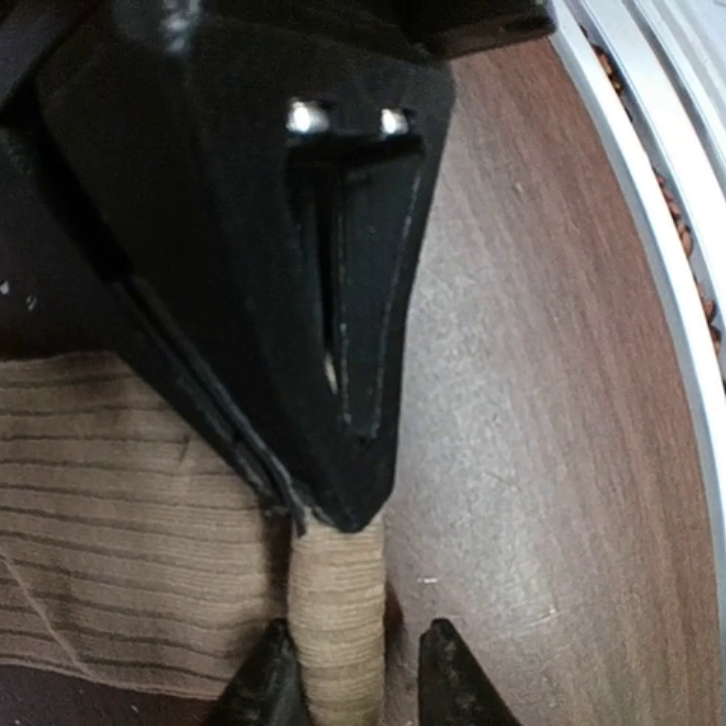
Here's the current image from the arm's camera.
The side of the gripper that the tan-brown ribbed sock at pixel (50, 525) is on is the left.
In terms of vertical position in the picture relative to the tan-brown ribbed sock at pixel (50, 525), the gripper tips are further down.
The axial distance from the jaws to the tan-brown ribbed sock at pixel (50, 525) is 0.4in.
